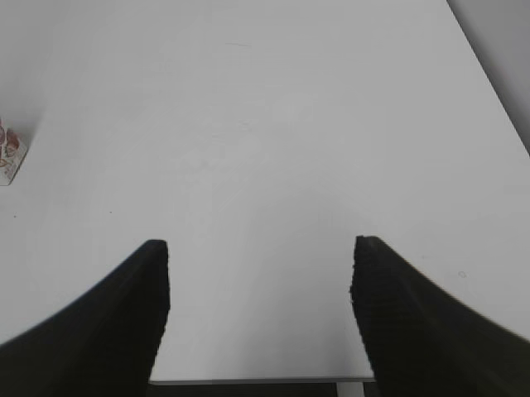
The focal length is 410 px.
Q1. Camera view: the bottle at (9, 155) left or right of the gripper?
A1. left

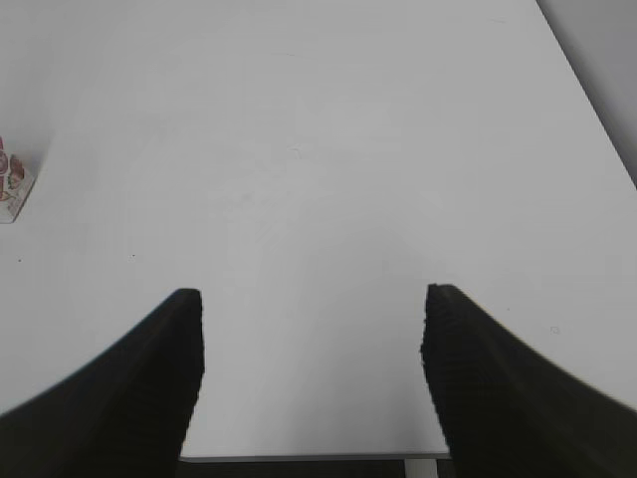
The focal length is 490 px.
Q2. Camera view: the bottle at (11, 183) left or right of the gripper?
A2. left

